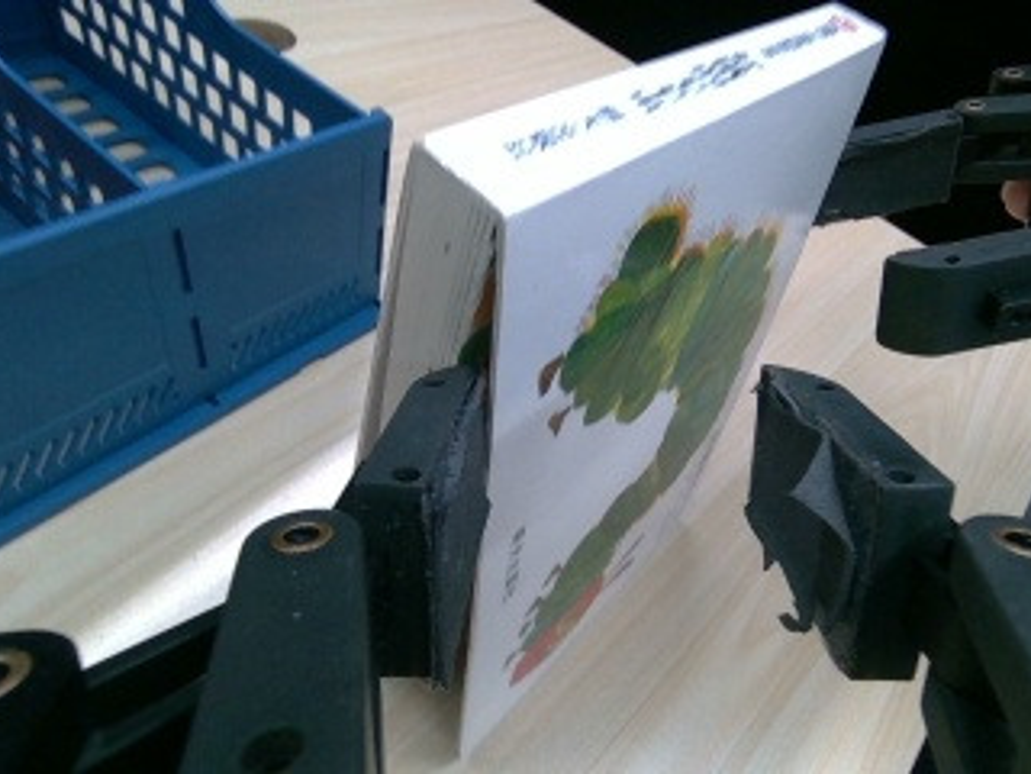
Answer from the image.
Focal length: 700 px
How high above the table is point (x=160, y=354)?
~1.5 in
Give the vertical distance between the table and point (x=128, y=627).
~0.0 in
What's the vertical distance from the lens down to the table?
~8.9 in
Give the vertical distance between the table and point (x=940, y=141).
~6.2 in
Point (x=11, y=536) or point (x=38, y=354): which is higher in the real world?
point (x=38, y=354)
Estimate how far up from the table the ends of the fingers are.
~5.5 in
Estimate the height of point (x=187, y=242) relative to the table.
~3.0 in
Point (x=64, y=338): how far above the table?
~2.4 in
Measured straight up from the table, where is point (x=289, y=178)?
~3.3 in
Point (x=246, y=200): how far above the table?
~3.3 in
